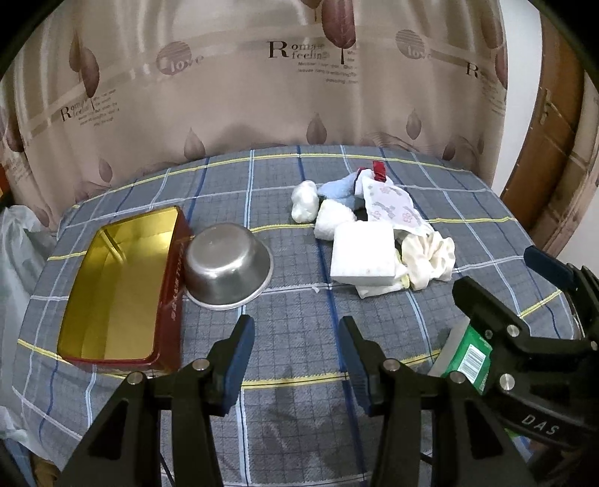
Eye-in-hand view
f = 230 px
1. What distance is the surface at 133,122 from the camera at?
(a) 1.367 m (b) 0.869 m (c) 0.553 m (d) 0.352 m
(d) 0.352 m
2. Distance of the surface at 170,151 relative to the surface at 227,273?
(a) 0.391 m (b) 0.279 m
(a) 0.391 m
3. For the log: distance between the surface at 462,127 and the surface at 141,352?
(a) 0.469 m (b) 1.574 m (c) 2.882 m (d) 0.860 m
(d) 0.860 m
4. What distance is the surface at 227,273 from the camera at?
(a) 0.643 m (b) 0.395 m (c) 0.242 m (d) 0.149 m
(c) 0.242 m
5. distance from camera to the surface at 170,151?
(a) 2.877 m (b) 1.531 m (c) 0.815 m (d) 0.434 m
(d) 0.434 m
6. Of the surface at 141,352 and the surface at 462,127, is the latter farther from the camera?
(a) Yes (b) No
(a) Yes
7. The surface at 452,184 — depth?
(a) 0.446 m (b) 0.211 m
(a) 0.446 m
